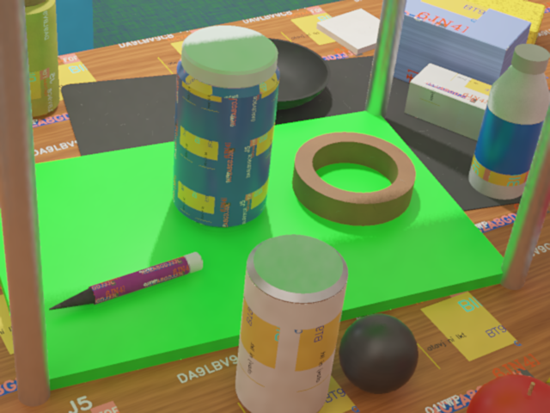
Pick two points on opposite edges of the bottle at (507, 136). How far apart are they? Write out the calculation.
Actual span ≈ 14.3 cm
Endpoints: (491, 196), (534, 44)
Apparent span = √((534 - 491)² + (196 - 44)²) = 158 px
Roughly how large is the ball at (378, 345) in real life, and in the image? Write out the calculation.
Actual span ≈ 5.5 cm
Endpoints: (378, 314), (378, 393)
Apparent span = 393 - 314 = 79 px
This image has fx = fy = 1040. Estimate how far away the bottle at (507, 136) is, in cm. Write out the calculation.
Depth = focal length × actual span / apparent span = 1040 × 14.3 / 158 = 94.1 cm
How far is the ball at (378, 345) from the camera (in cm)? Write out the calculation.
Depth = focal length × actual span / apparent span = 1040 × 5.5 / 79 = 72.4 cm
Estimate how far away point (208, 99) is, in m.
0.779
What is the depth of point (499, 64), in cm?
102.8
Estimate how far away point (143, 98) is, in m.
1.027
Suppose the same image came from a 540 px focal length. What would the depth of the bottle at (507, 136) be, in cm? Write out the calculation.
Depth = focal length × actual span / apparent span = 540 × 14.3 / 158 = 48.9 cm
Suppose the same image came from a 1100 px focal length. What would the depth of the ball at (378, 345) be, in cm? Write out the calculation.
Depth = focal length × actual span / apparent span = 1100 × 5.5 / 79 = 76.6 cm
